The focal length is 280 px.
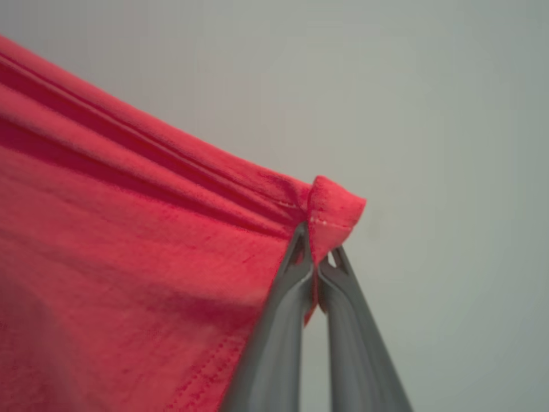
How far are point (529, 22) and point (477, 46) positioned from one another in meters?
0.05

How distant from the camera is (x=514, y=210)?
0.21m

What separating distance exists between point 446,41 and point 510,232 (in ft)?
0.56

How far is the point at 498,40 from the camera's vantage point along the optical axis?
21.4cm

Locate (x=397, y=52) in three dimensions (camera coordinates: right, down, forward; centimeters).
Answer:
(10.3, -12.9, 22.5)

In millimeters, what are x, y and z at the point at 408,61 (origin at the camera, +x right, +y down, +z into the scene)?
(112, -121, 222)

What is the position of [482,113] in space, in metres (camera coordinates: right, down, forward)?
(0.171, -0.076, 0.211)

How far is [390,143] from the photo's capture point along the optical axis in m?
0.23

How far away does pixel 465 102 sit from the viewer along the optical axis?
0.696 feet

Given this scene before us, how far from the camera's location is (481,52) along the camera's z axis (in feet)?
0.70

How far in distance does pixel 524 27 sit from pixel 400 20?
0.11 metres

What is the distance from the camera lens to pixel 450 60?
0.21m

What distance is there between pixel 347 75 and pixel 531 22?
0.17 metres

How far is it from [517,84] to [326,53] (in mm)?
168

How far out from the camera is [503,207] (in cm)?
21.0

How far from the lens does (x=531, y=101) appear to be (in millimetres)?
216

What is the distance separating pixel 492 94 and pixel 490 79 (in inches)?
0.51

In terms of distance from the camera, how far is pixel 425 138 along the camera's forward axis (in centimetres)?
21.6
